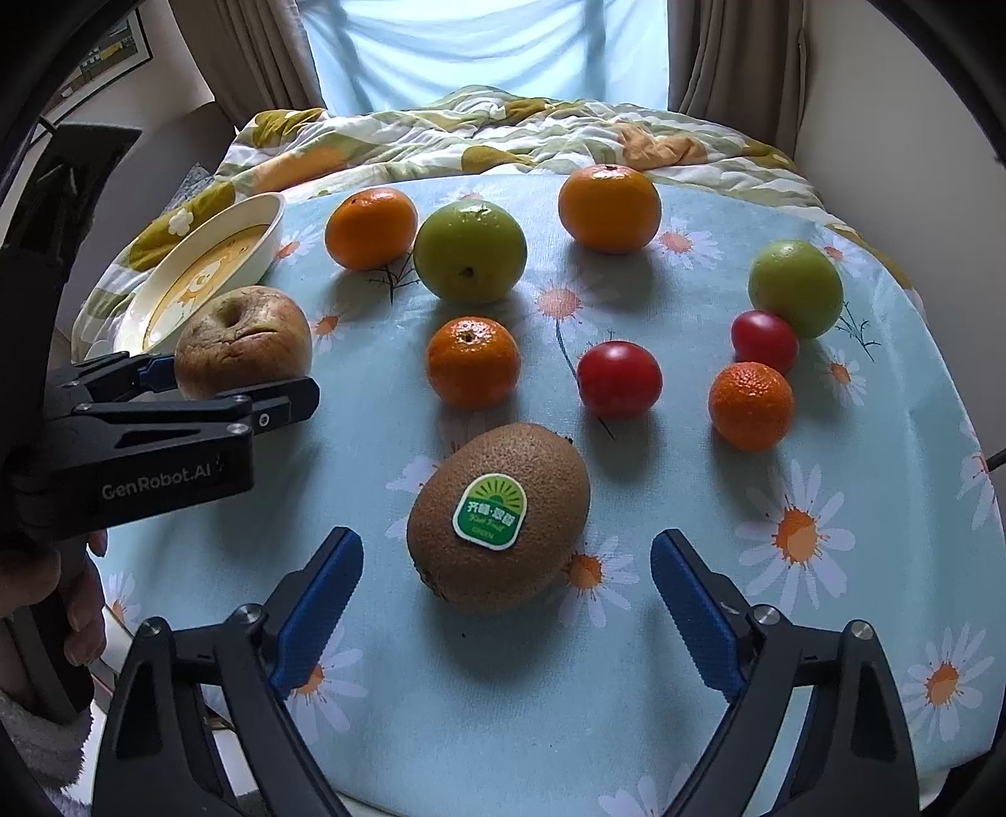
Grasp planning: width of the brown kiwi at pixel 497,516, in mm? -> 63 millimetres
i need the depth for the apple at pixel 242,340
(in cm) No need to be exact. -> 12 centimetres
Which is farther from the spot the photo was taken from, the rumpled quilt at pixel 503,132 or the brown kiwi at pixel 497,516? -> the rumpled quilt
